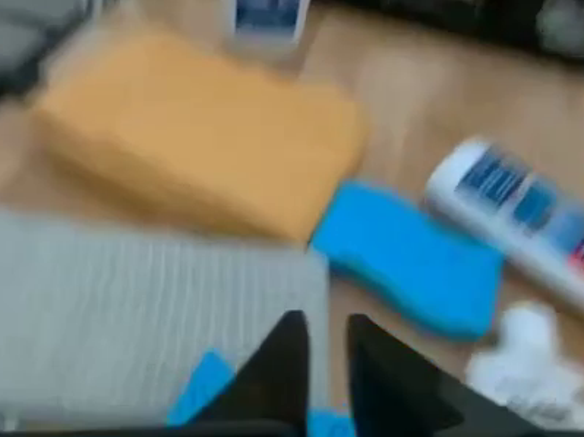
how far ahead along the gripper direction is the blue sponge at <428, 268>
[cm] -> 12.6 cm
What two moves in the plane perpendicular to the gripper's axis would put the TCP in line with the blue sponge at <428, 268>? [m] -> right by 0.062 m; down by 0.038 m
